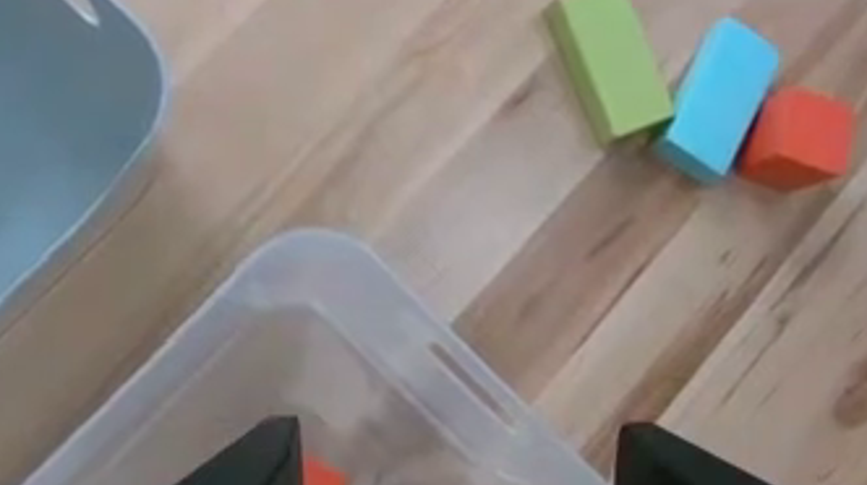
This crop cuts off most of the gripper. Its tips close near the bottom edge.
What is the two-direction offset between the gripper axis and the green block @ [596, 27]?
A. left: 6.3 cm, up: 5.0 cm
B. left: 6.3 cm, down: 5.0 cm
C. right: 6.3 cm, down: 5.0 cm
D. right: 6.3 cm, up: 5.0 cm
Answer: D
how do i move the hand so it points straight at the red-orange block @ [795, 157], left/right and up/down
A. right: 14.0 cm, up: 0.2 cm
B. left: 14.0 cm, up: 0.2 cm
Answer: A
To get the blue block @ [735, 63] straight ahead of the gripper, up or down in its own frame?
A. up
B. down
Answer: A
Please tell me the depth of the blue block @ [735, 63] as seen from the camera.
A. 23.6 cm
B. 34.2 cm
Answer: B
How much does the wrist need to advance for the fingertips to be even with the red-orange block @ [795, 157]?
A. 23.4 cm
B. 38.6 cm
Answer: A
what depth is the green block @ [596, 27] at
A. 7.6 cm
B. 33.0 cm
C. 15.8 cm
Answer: B
